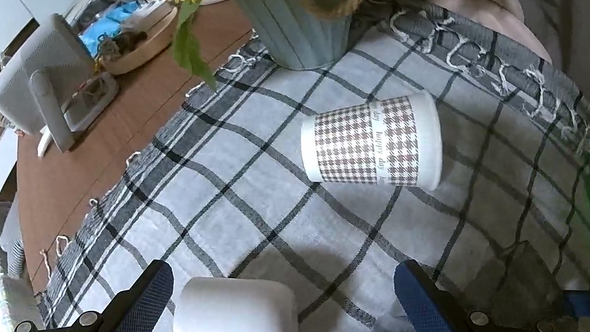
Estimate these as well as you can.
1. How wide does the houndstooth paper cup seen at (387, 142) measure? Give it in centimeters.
5 cm.
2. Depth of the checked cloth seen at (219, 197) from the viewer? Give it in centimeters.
23 cm.
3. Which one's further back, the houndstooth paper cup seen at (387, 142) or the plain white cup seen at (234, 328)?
The houndstooth paper cup.
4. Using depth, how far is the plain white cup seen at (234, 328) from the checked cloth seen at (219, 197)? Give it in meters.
0.13 m.
